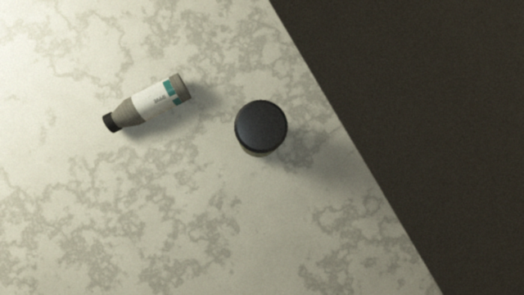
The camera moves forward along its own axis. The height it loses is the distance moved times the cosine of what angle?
~5 degrees.
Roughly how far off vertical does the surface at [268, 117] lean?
~90 degrees.
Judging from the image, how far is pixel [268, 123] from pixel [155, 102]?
~18.5 cm.
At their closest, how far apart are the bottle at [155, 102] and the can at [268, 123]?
~8.7 cm.
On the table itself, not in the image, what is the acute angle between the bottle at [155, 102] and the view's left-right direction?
~28 degrees.
